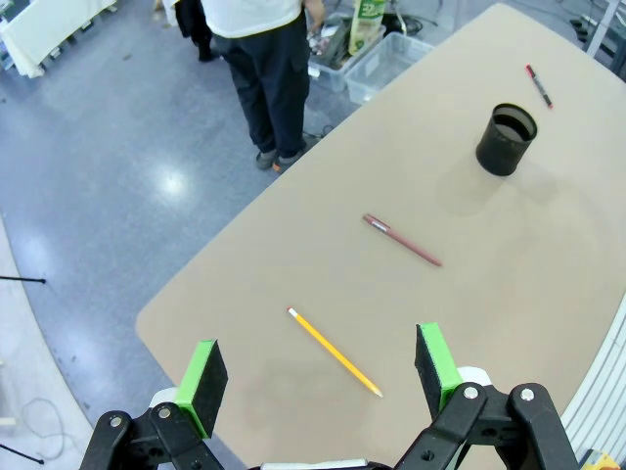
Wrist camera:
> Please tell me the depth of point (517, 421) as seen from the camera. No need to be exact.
Looks like 3 in.
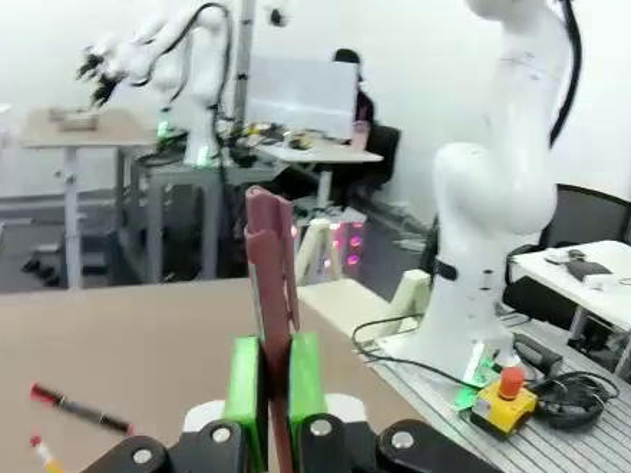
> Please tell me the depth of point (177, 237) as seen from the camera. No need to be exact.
Looks like 111 in.
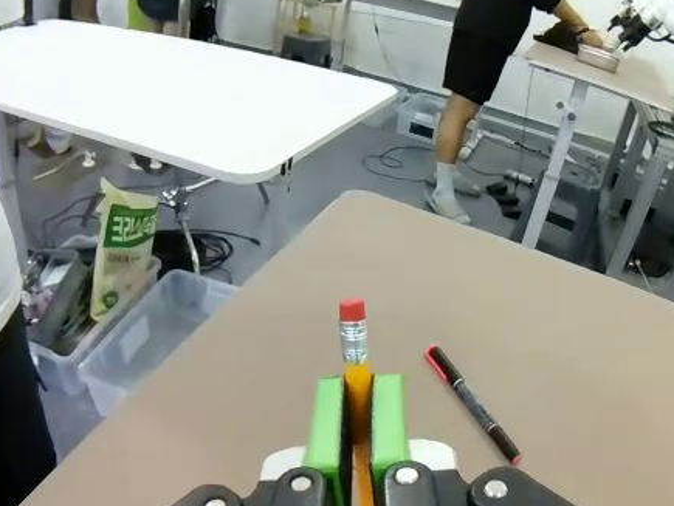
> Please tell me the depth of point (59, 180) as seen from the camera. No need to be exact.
Looks like 98 in.
